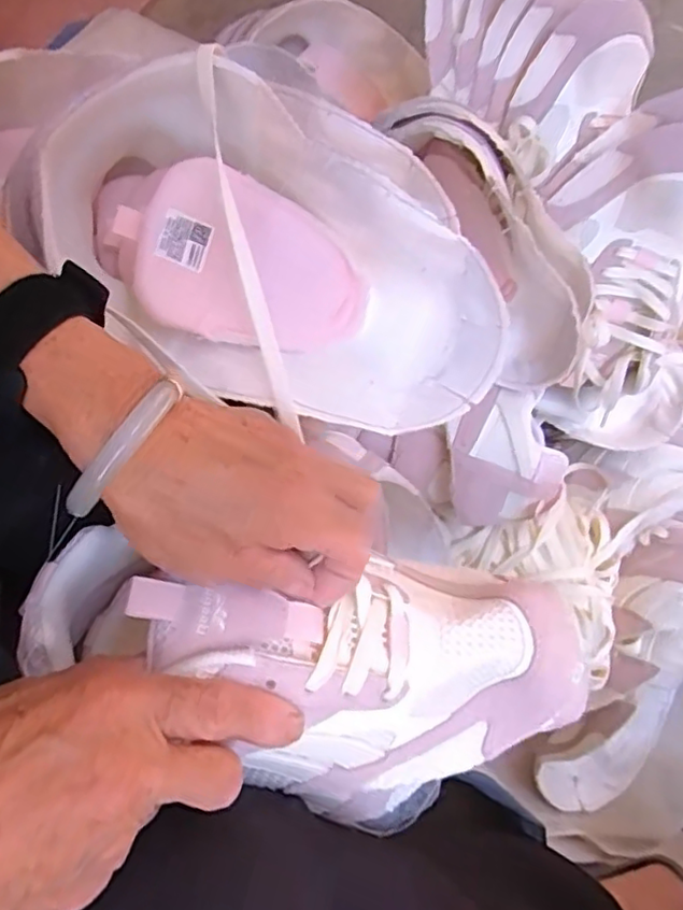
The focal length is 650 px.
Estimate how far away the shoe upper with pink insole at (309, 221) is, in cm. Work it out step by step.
Edge pixels: (61, 114), (485, 395)
Real size ≈ 25.6 cm
Size in pixels = sqrt((485 - 61)^2 + (395 - 114)^2) = 509 px
Depth = focal length * real size / size in pixels = 650 * 25.6 / 509 = 32.7 cm
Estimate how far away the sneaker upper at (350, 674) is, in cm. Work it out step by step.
Edge pixels: (18, 646), (583, 712)
Real size ≈ 26.9 cm
Size in pixels = sqrt((583 - 18)^2 + (712 - 646)^2) = 569 px
Depth = focal length * real size / size in pixels = 650 * 26.9 / 569 = 30.7 cm
